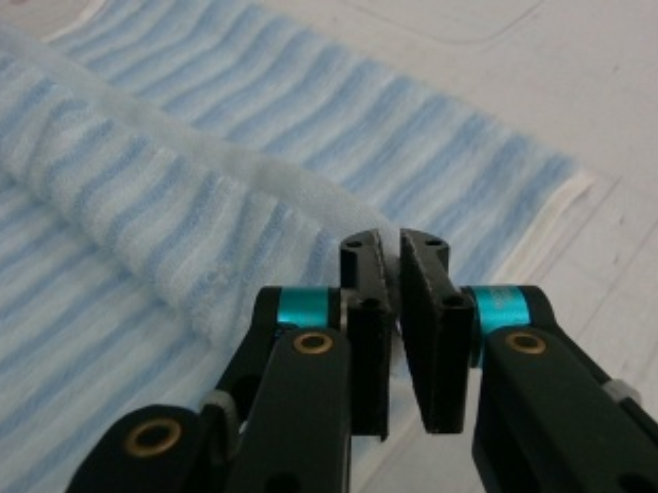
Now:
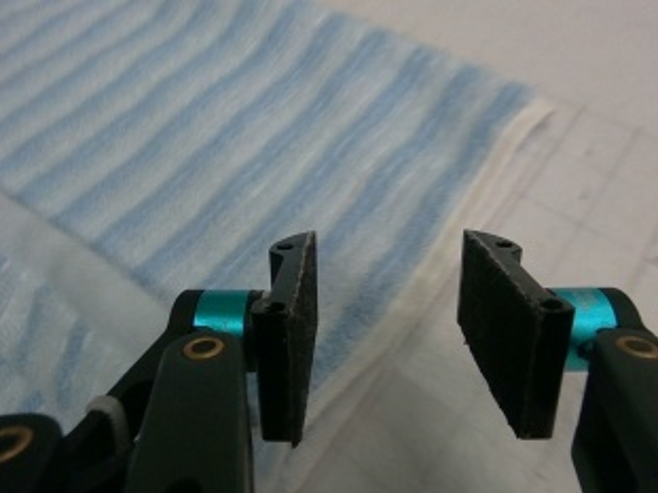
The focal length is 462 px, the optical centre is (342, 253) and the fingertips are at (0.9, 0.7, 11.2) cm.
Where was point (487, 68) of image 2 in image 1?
[535, 139]
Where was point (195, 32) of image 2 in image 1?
[274, 81]
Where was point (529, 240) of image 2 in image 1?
[565, 296]
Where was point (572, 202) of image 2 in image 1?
[606, 265]
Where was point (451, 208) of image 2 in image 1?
[500, 262]
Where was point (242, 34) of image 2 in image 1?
[316, 87]
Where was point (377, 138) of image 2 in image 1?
[434, 192]
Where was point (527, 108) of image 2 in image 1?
[571, 180]
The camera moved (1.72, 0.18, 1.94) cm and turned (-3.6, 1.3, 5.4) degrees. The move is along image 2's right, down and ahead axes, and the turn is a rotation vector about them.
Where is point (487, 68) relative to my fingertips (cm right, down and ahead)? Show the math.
Match in image 1: (535, 139)
Lens distortion: small
Without the rotation = (535, 139) rotated by (3.6, -1.3, -5.4) degrees = (513, 91)
Disparity in x = 513 - 487 = 26 px
Pixels from centre = 513 - 342 = 171 px
Depth = (focal length * move right - pixels from centre * move ahead) / disparity = (462 * 1.72 - 171 * 1.94) / 26 = (794.64 - 331.74) / 26 = 462.9 / 26 = 17.8 cm
Right of the camera = (x - centre x) * depth / focal length = (487 - 342) * 17.8 / 462 = 5.6 cm
Down from the camera = (y - centre y) * depth / focal length = (68 - 253) * 17.8 / 462 = -7.1 cm
Offset = (right, down, depth) - fingertips = (5.6, -7.1, 17.8) - (0.9, 0.7, 11.2) = (4.7, -7.8, 6.6) cm
Would the fingertips close on that exact spot? no
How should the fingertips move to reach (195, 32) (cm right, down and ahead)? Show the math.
Match in image 1: (274, 81)
Lens distortion: small
Without the rotation = (274, 81) rotated by (3.6, -1.3, -5.4) degrees = (244, 54)
Disparity in x = 244 - 195 = 49 px
Pixels from centre = 244 - 342 = -98 px
Depth = (focal length * move right - pixels from centre * move ahead) / disparity = (462 * 1.72 - (-98) * 1.94) / 49 = (794.64 - (-190.12)) / 49 = 984.76 / 49 = 20.1 cm
Right of the camera = (x - centre x) * depth / focal length = (195 - 342) * 20.1 / 462 = -6.4 cm
Down from the camera = (y - centre y) * depth / focal length = (32 - 253) * 20.1 / 462 = -9.6 cm
Offset = (right, down, depth) - fingertips = (-6.4, -9.6, 20.1) - (0.9, 0.7, 11.2) = (-7.3, -10.3, 8.9) cm
Would the fingertips close on that exact spot? no
